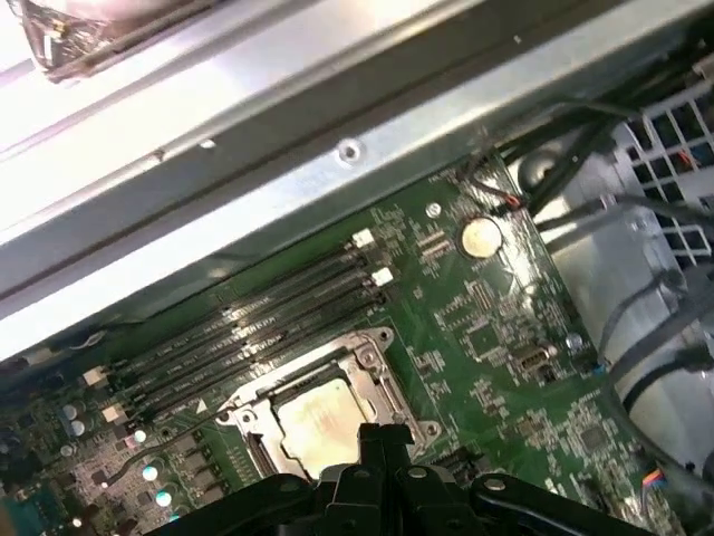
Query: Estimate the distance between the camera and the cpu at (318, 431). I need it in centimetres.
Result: about 22.6 centimetres
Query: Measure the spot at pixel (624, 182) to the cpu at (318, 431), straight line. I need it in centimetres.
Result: about 21.7 centimetres
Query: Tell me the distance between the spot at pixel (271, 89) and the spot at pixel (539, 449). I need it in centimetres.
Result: about 24.8 centimetres
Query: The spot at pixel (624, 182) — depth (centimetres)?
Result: about 24.8 centimetres
